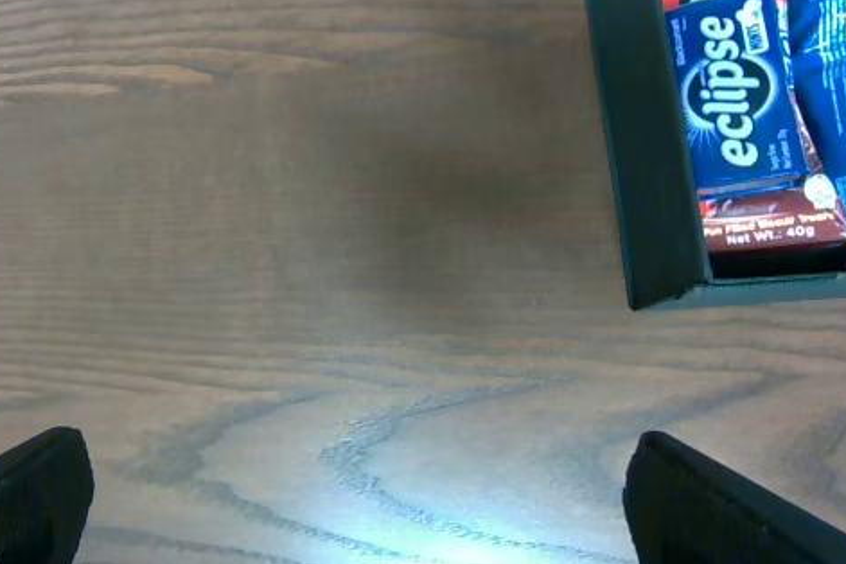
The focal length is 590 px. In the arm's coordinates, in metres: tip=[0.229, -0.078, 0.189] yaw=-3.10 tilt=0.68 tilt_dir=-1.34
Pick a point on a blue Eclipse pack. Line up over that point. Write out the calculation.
Blue Eclipse pack: pixel (749, 162)
Where the gripper would land: (410, 408)
Offset right in the picture ≈ 0.128 m
Offset up in the picture ≈ 0.092 m
Picture right, in the arm's axes = (cos(yaw), sin(yaw)) = (cos(-3.10), sin(-3.10)) = (-0.999, -0.042)
Picture up, in the arm's axes = (-sin(yaw), cos(yaw)) = (0.042, -0.999)
Move = offset right · picture right + offset up · picture up = 0.128 · (-0.999, -0.042) + 0.092 · (0.042, -0.999) = (-0.124, -0.097) m
Target = tip + move = (0.229, -0.078) + (-0.124, -0.097) = (0.105, -0.175) m
Distance to move = √((-0.124)² + (-0.097)²) = 0.157 m
Lined up before the move (within 0.02 m)? 0.157 ≥ 0.02, so no
